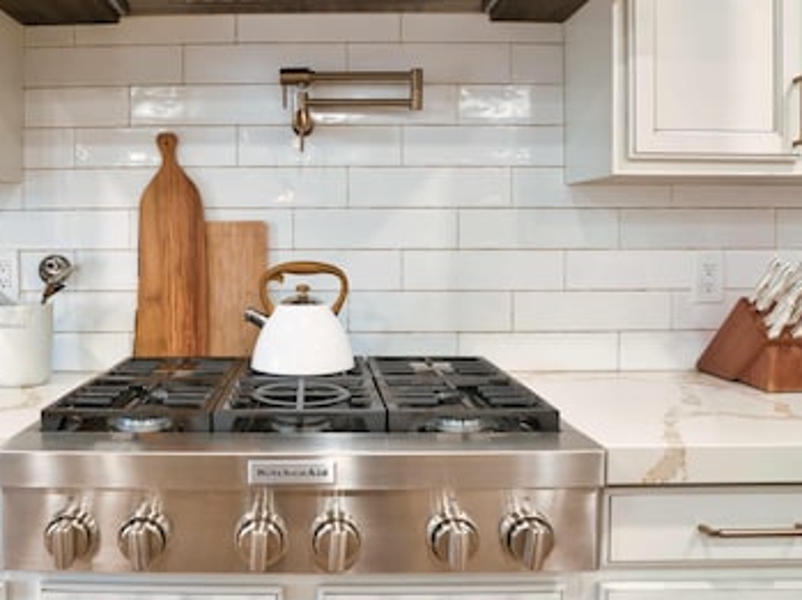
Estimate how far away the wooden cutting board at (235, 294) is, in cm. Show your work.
Edges: (237, 220), (237, 357)
True span ~ 31.9 cm
Apparent span = 357 - 220 = 137 px
Focal length ~ 690 px
Distance from the camera = focal length * true span / apparent span = 690 * 31.9 / 137 = 160.7 cm
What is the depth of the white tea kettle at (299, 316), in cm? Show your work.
Edges: (300, 261), (300, 377)
True span ~ 22.6 cm
Apparent span = 377 - 261 = 116 px
Distance from the camera = focal length * true span / apparent span = 690 * 22.6 / 116 = 134.4 cm
